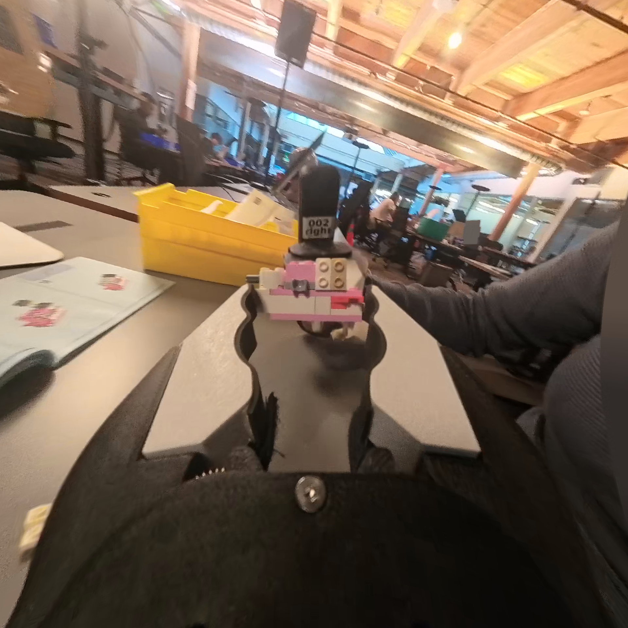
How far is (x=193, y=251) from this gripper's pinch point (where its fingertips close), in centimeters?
29.7

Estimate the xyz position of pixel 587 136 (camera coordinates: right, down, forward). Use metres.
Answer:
(4.666, -3.035, 4.499)

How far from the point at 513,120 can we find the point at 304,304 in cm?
663.8

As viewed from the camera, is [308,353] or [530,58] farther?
[530,58]

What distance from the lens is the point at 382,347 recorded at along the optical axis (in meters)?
0.094

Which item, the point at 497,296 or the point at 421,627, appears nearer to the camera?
the point at 421,627

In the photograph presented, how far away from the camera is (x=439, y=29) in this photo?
3.692 meters

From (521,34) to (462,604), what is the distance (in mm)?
5485

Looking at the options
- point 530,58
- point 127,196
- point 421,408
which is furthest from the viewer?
point 530,58

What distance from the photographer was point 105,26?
4451 mm

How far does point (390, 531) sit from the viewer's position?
4.5cm

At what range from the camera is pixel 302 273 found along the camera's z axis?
13.5 centimetres

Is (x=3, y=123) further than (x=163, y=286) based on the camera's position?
Yes

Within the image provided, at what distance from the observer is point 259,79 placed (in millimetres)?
4929

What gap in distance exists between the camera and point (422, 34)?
11.726 ft

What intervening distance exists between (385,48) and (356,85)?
0.660m

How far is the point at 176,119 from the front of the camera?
1863 mm

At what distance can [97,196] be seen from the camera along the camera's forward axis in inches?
24.00

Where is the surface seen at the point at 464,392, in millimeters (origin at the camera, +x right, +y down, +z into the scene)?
(43, 23, 75)

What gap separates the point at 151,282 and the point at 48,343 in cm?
15.8

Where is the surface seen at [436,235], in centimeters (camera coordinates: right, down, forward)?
(195.0, -125.2, 419.5)

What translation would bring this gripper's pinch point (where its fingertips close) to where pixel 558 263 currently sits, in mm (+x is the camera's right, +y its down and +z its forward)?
(316, -51, 188)

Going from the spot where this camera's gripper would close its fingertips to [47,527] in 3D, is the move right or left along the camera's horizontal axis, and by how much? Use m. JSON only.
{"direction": "left", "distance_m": 0.050}

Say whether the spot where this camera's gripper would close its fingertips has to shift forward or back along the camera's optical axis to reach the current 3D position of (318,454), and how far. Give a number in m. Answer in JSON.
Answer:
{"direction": "forward", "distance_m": 0.049}

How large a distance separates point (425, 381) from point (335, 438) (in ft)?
0.542

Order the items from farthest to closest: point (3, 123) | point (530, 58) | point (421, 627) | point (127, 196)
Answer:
point (530, 58)
point (3, 123)
point (127, 196)
point (421, 627)

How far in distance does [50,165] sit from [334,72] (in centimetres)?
449.5
